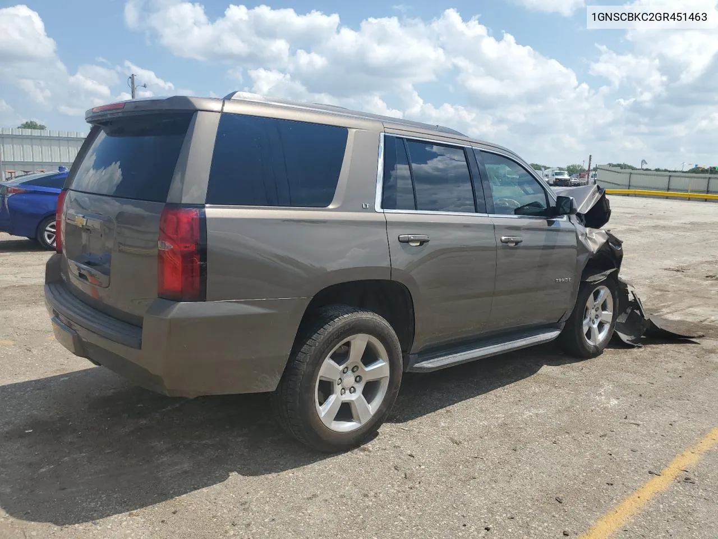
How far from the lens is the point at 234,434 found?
12.3 feet

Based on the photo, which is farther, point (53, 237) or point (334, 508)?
point (53, 237)

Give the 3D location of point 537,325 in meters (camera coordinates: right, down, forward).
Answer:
(1.50, 0.47, 5.07)

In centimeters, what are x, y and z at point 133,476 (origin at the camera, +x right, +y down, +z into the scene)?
(-121, 110, 322)

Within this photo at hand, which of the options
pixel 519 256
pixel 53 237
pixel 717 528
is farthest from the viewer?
pixel 53 237

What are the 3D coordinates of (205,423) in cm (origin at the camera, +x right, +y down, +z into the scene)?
(-99, 100, 390)

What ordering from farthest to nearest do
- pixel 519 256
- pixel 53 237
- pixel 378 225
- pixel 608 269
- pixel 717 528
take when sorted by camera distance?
1. pixel 53 237
2. pixel 608 269
3. pixel 519 256
4. pixel 378 225
5. pixel 717 528

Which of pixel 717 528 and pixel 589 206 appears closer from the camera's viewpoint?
pixel 717 528

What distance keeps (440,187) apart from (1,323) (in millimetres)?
4699

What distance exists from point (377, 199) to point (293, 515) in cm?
186

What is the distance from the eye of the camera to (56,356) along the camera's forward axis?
202 inches

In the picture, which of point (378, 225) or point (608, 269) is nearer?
point (378, 225)

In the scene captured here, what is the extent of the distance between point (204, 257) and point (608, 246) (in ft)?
13.8

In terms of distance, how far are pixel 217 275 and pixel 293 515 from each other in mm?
1224

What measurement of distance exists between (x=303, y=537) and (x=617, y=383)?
333 cm

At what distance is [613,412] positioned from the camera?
4359 mm

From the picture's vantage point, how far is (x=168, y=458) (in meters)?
3.43

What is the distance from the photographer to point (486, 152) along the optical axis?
468cm

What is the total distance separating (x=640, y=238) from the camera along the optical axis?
54.3 feet

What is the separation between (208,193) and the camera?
3.01 metres

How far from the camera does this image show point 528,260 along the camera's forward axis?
4.73 metres

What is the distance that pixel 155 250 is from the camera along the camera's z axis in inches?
117

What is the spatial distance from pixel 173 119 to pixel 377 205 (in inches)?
50.2
